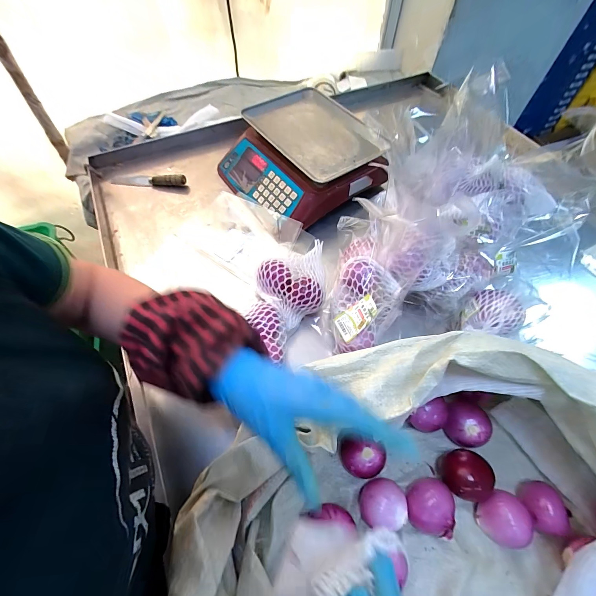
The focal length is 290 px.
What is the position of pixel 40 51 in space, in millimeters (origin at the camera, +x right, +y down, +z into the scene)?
(-722, -690, 823)

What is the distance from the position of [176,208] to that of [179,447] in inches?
21.74

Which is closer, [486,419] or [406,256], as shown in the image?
[486,419]

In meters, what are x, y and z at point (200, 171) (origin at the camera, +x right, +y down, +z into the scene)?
(-0.267, -0.345, 0.800)

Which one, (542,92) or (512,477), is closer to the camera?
(512,477)

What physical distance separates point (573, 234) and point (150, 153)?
97.7 centimetres

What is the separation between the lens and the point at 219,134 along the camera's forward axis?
2.762 ft

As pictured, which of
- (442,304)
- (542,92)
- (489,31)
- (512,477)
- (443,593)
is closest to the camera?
(443,593)

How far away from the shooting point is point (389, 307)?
0.51 meters

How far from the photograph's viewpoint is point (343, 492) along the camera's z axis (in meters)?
0.43

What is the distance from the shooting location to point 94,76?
99.4 cm

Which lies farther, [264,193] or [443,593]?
[264,193]

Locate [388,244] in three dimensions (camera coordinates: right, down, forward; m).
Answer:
(0.162, -0.095, 0.525)

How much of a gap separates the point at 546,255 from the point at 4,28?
54.91 inches

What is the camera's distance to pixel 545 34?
3.704 feet

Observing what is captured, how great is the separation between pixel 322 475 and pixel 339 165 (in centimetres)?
59.5

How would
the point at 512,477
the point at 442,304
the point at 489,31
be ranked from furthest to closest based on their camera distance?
the point at 489,31 → the point at 442,304 → the point at 512,477

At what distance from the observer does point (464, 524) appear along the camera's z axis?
42.1cm

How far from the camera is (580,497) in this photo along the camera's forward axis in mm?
430

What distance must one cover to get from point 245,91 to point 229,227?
69.4 cm

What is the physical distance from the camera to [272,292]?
560 millimetres

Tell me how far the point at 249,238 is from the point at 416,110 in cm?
49.1

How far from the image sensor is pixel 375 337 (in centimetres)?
52.5
